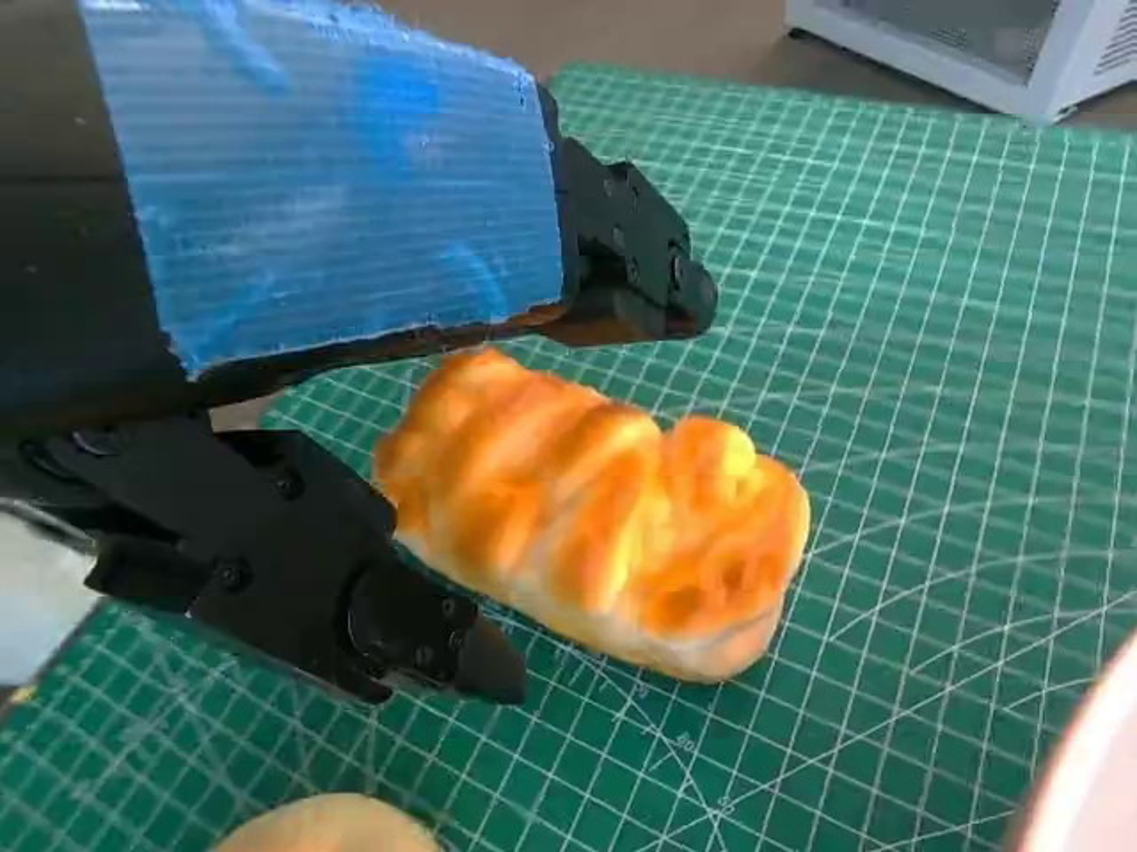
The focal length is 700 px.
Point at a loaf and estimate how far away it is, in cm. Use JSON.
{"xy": [596, 515], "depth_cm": 15.4}
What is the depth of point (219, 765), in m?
0.177
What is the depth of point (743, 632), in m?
0.153
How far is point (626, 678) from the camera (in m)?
0.173
